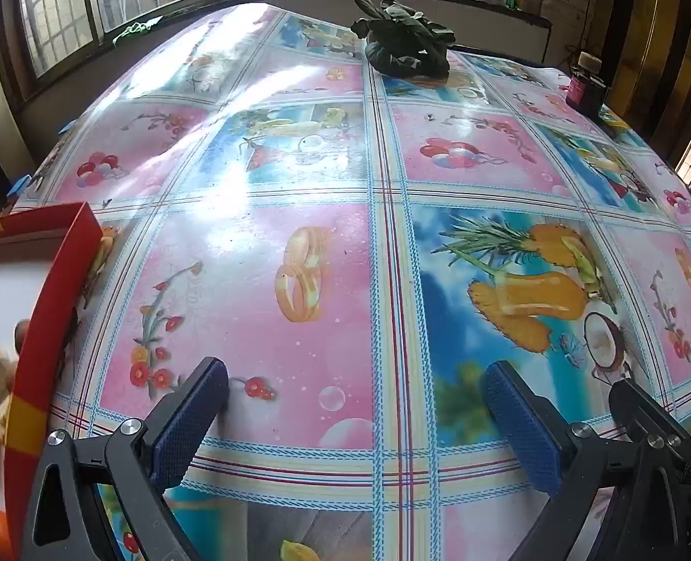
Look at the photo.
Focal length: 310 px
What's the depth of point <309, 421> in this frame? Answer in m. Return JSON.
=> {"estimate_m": 0.105}
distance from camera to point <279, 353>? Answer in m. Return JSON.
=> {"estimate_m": 0.121}
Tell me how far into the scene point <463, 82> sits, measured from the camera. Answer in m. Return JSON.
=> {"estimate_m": 0.306}
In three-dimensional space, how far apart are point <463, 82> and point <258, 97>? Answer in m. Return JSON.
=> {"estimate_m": 0.244}
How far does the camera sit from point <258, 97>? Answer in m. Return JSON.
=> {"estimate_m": 0.269}
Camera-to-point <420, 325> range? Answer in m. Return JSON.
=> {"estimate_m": 0.126}
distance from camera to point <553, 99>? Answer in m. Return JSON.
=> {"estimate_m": 0.313}
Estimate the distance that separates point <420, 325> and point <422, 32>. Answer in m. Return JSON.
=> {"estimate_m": 0.362}
